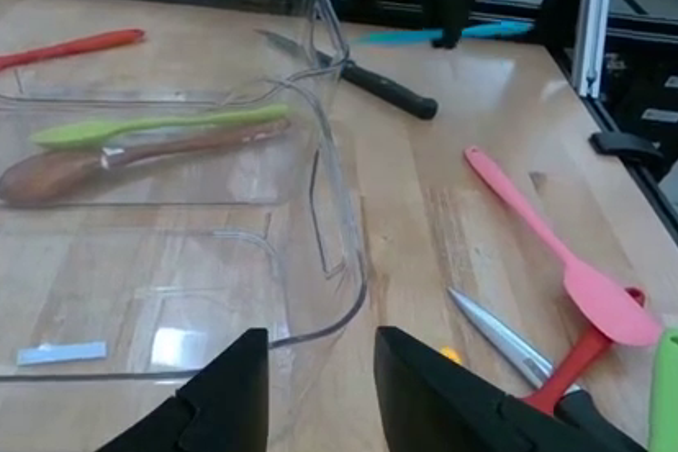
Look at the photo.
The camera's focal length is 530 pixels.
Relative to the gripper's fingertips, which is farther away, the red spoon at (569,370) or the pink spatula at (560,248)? pink spatula
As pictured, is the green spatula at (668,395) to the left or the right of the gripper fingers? right
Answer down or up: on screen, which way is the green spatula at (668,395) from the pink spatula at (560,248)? down
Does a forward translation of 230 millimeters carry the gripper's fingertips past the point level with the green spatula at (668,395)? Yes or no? Yes.
